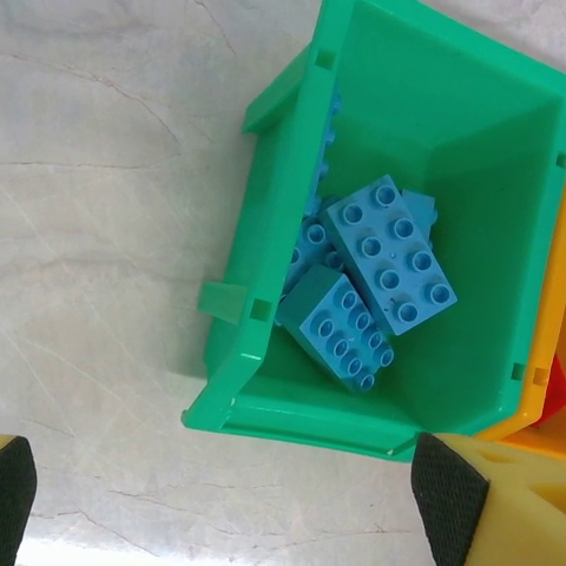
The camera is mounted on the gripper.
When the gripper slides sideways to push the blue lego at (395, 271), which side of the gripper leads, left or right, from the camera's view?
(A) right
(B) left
A
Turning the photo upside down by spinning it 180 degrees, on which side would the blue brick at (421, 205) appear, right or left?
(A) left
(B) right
A
